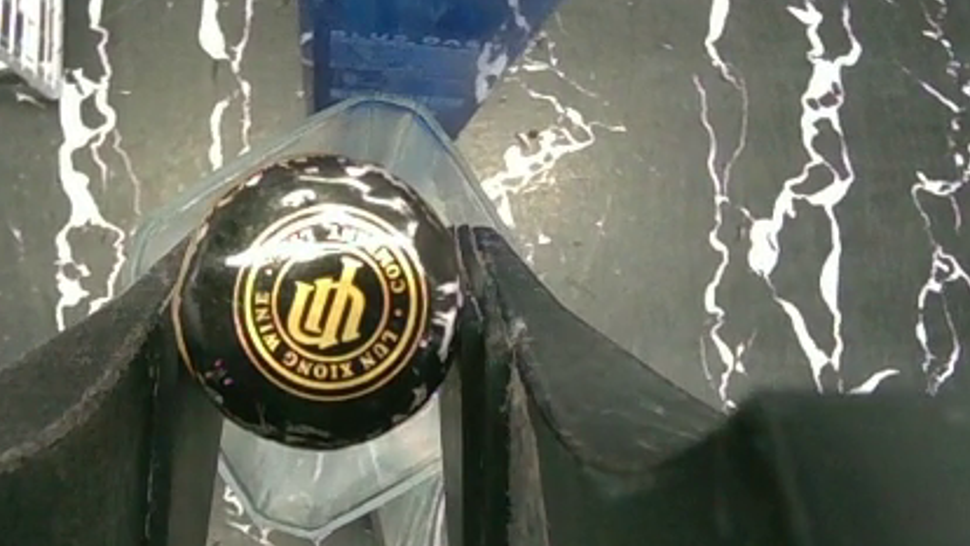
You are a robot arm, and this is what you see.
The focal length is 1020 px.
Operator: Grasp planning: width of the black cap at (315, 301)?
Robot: 3.3 cm
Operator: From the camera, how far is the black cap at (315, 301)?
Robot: 11.2 cm
